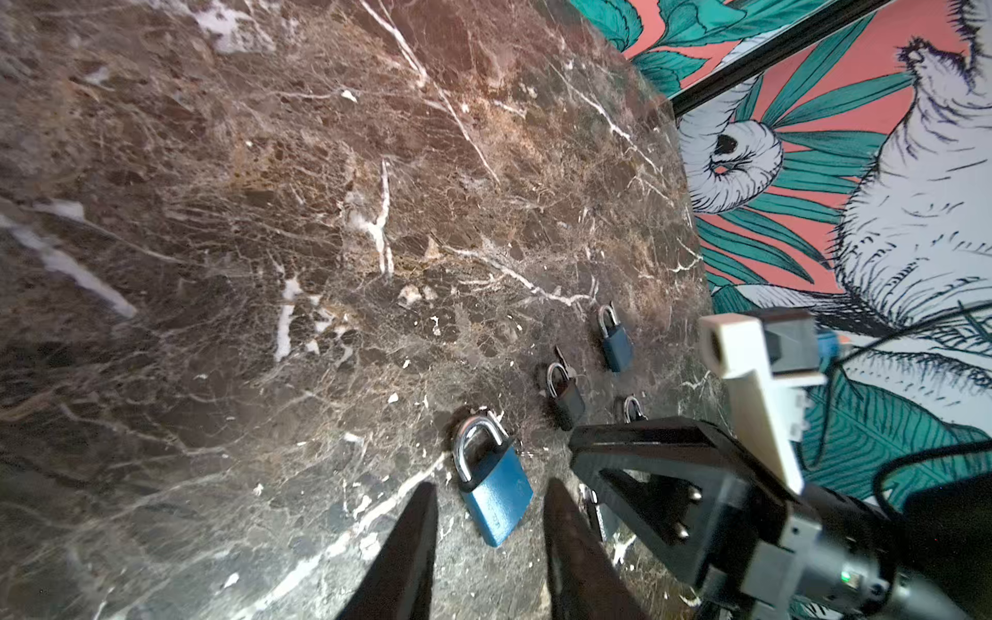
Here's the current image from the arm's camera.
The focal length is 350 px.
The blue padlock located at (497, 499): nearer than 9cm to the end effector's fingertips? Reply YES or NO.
NO
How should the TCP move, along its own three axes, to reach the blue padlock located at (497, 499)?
right by 0.9cm / down by 11.6cm / forward by 8.1cm
